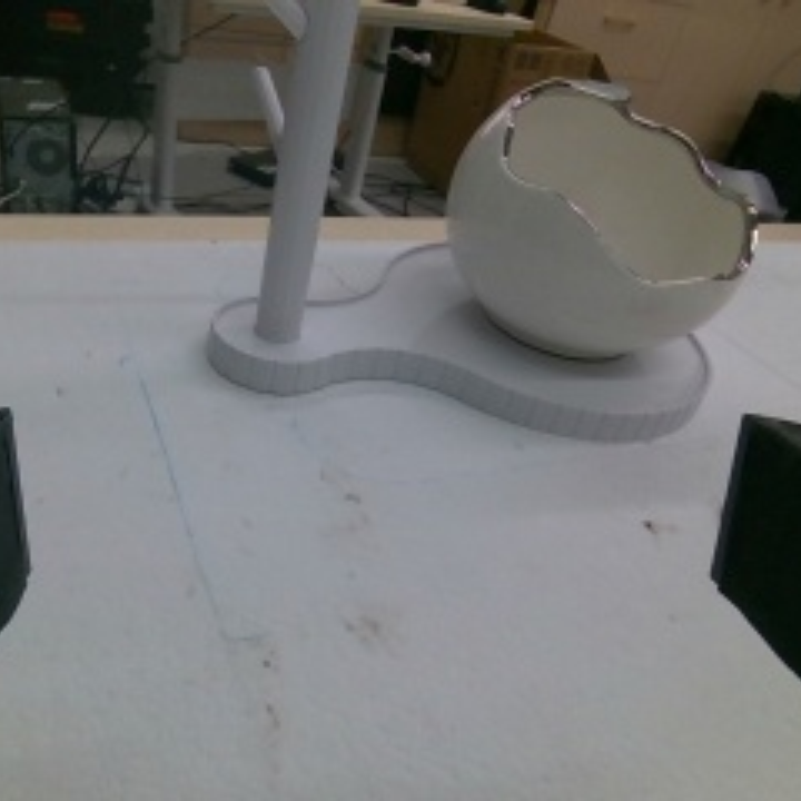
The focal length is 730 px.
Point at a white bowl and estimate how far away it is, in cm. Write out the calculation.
Pixel: (565, 275)
Edges: (485, 125), (688, 328)
Size in pixels = sqrt((688 - 485)^2 + (328 - 125)^2) = 287 px
Real size ≈ 12.3 cm
Distance = focal length * real size / size in pixels = 730 * 12.3 / 287 = 31.3 cm
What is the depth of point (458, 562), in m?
0.245
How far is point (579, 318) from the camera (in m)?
0.305
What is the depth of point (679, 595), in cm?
24.7
